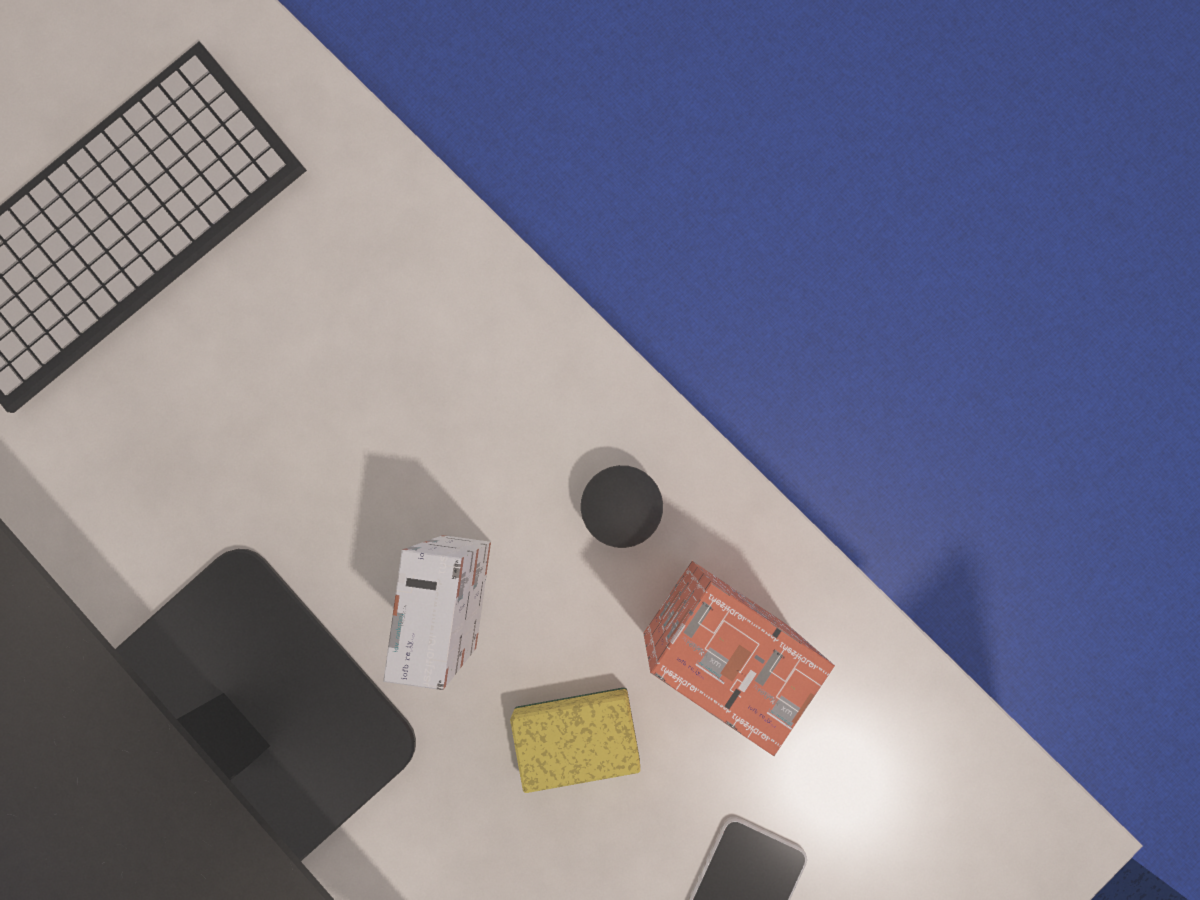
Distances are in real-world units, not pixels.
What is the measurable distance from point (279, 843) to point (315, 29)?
121.1cm

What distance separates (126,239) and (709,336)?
862 millimetres

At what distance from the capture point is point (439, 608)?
68.4 centimetres

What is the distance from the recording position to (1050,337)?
4.995 ft

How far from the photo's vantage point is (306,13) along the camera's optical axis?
1547 millimetres

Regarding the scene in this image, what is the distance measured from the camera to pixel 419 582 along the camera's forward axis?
2.246 ft

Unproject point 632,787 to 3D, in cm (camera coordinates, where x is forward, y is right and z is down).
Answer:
(84.5, 2.5, 26.4)

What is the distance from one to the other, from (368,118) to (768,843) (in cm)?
64.8

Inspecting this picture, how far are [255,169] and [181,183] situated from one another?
0.193 ft

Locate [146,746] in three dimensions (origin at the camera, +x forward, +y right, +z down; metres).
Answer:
(0.672, -0.282, 0.184)

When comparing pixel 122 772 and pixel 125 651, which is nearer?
pixel 122 772

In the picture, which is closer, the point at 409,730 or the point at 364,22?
the point at 409,730

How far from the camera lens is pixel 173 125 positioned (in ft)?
2.769

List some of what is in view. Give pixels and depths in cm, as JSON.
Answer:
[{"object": "keyboard", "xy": [128, 216], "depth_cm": 84.3}, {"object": "sponge", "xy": [575, 740], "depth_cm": 81.0}]

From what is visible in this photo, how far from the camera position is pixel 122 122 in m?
0.844

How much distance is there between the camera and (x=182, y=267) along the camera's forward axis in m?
0.847

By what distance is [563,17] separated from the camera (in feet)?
5.059
